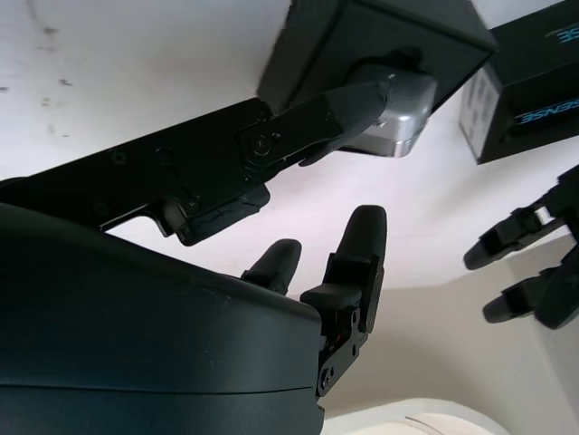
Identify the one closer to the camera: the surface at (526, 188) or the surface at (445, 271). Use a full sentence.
The surface at (526, 188) and the surface at (445, 271) differ in depth, and the closer of them is the surface at (526, 188).
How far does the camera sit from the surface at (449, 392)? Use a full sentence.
Judging by eye, the surface at (449, 392) is 96.8 centimetres from the camera.
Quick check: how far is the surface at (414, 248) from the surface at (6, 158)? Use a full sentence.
The direct distance between the surface at (414, 248) and the surface at (6, 158) works out to 53.5 centimetres.
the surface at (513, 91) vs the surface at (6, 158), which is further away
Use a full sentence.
In terms of distance to the camera, between the surface at (513, 91) and the surface at (6, 158) the larger belongs to the surface at (6, 158).
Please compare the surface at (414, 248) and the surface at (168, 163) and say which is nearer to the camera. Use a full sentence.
Of the surface at (414, 248) and the surface at (168, 163), the lower depth value goes to the surface at (168, 163).
